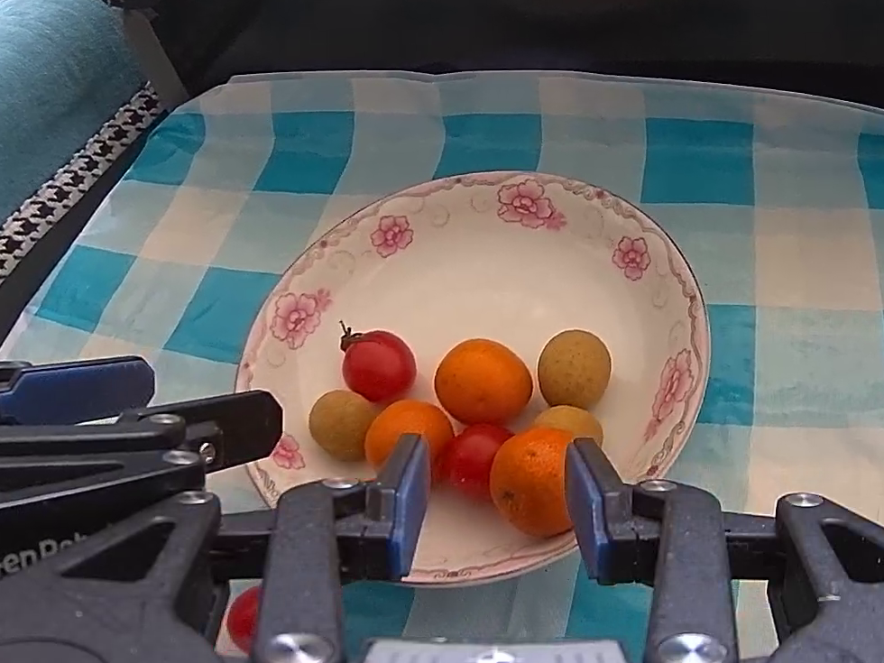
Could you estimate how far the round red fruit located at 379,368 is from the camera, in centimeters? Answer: About 25.3 centimeters.
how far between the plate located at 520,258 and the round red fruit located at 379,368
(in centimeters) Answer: That's roughly 8.1 centimeters.
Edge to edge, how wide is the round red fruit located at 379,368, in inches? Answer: Maybe 1.1 inches.
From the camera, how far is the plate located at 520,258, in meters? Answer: 0.293 meters or so.
